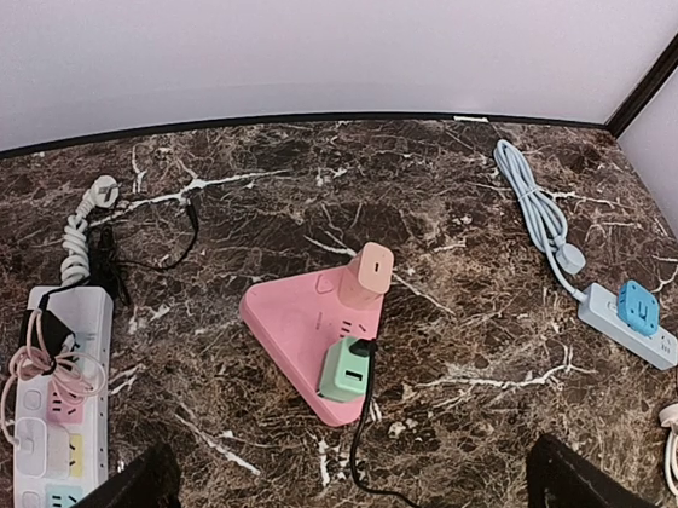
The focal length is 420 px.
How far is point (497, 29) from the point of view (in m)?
0.467

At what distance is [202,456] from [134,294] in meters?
0.158

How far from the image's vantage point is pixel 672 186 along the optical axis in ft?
2.037

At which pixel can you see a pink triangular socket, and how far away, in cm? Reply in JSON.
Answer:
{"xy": [285, 325], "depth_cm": 32.2}

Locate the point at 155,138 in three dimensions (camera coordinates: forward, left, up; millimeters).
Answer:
(446, 218, 136)

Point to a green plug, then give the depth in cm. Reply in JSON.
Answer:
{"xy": [346, 369], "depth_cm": 27.7}

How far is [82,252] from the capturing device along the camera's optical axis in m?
0.334

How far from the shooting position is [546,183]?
54.6 centimetres

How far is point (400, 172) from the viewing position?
0.491m

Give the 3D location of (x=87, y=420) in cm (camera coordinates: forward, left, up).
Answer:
(26.3, 19.4, -12.9)

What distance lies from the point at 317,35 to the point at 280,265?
260mm

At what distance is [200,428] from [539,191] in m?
0.474

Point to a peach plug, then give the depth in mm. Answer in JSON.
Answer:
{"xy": [368, 273], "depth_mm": 324}

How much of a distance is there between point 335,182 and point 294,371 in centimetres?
23.2

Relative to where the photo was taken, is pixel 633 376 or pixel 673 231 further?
pixel 673 231

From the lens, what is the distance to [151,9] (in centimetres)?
33.6

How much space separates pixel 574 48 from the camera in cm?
52.2

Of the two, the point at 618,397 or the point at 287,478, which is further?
the point at 618,397

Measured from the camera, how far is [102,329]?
0.998 feet

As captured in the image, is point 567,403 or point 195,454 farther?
point 567,403
